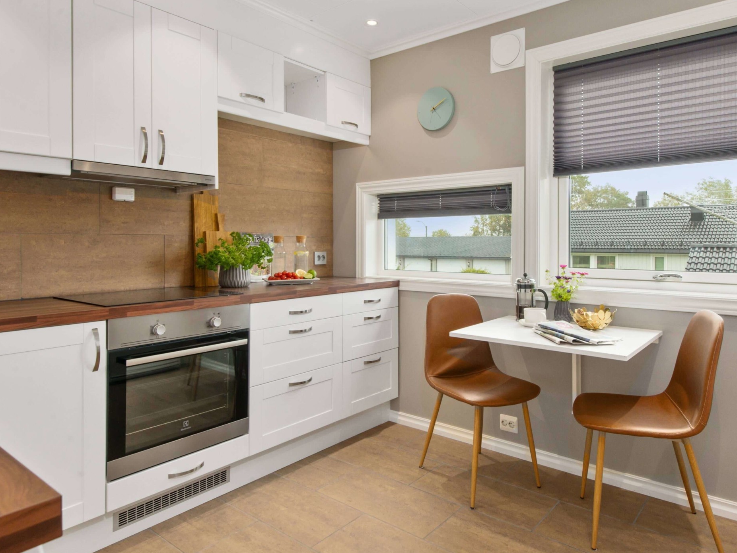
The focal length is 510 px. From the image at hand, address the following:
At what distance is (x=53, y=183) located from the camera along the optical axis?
2434 millimetres

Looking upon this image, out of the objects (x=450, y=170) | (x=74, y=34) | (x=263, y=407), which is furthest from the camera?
(x=450, y=170)

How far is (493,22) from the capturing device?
2.93m

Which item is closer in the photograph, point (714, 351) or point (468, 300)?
point (714, 351)

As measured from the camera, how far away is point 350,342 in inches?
122

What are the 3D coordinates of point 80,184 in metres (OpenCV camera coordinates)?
(-1.35, -0.44, 2.51)

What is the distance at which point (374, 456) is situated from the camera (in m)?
2.94

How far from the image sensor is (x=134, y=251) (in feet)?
8.89

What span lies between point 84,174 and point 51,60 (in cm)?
46

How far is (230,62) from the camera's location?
276 cm

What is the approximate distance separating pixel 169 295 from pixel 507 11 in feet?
7.80

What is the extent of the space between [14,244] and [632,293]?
2.85 meters

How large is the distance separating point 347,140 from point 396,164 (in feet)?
1.24

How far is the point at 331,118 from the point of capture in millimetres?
3333

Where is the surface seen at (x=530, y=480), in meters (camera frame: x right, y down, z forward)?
(0.84, 1.05, 2.61)

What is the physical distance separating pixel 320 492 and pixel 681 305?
194cm

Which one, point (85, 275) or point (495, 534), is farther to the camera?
point (85, 275)

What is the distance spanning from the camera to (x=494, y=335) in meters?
2.32

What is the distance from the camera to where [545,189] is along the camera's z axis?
283 cm

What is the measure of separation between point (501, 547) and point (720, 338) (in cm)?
118

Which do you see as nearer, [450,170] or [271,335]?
[271,335]

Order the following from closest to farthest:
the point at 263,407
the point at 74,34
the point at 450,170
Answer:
the point at 74,34, the point at 263,407, the point at 450,170

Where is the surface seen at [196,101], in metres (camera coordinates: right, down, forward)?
(-0.85, -0.87, 2.60)
